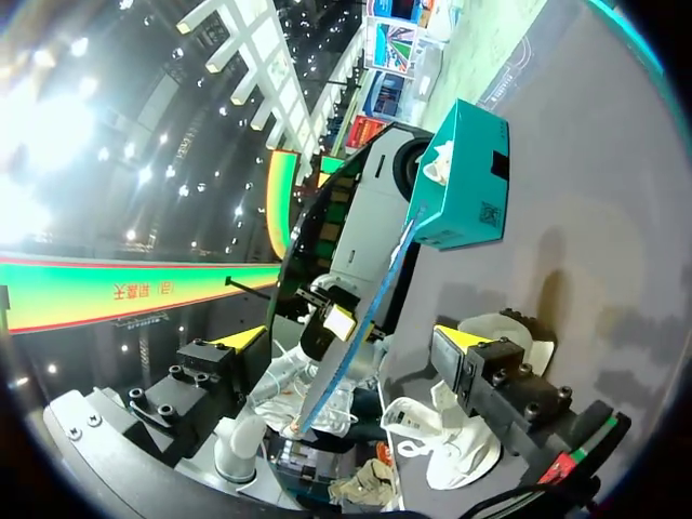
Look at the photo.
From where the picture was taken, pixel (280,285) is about 2.75 m away.
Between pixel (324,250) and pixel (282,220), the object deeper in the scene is pixel (282,220).
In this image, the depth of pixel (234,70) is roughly 4.47 m.
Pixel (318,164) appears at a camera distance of 6.85 m.
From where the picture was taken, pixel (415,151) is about 2.77 m away.
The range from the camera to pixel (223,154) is 5.40 m.
